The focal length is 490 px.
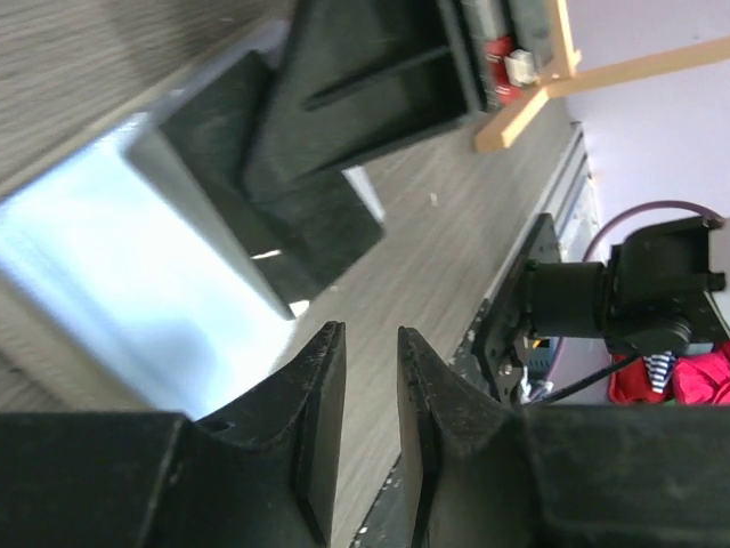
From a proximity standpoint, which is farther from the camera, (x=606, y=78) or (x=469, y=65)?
(x=606, y=78)

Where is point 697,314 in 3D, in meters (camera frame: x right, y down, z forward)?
(0.217, 0.026, 0.313)

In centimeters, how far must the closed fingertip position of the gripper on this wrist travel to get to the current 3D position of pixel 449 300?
18.5

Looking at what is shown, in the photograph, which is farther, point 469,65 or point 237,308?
point 237,308

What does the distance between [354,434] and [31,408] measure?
5.69 inches

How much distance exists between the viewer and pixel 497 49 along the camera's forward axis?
14.6 centimetres

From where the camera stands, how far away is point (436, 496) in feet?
0.19

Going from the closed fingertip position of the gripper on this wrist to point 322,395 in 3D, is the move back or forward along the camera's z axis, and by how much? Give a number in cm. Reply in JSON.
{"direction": "back", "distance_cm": 5.7}

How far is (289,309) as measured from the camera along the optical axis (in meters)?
0.19

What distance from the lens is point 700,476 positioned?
3.1 cm

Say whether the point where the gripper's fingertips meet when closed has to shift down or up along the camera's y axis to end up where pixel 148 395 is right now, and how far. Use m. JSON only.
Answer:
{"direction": "down", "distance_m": 0.019}

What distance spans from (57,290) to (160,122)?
5.7 centimetres

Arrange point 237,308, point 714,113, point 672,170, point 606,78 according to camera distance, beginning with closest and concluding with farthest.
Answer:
point 237,308 < point 606,78 < point 714,113 < point 672,170

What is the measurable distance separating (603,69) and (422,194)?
23.3cm

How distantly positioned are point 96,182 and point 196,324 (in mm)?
52

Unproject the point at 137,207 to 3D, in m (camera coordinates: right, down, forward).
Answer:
(-0.068, -0.020, 0.148)

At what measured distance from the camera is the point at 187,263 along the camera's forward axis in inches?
6.28

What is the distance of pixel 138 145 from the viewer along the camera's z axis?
5.94 inches

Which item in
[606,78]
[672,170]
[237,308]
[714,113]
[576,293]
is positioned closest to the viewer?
[237,308]

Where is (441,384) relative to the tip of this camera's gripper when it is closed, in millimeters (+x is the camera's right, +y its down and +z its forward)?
(14, 3, -54)

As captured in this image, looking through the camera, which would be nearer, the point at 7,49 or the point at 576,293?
the point at 7,49

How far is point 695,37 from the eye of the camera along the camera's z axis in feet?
1.65

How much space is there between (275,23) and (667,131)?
0.55m

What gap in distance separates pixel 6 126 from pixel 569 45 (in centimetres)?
41.9

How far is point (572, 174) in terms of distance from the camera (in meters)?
0.57

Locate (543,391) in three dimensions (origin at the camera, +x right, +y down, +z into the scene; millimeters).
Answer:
(163, 107, 445)

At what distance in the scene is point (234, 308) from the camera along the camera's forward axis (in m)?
0.17
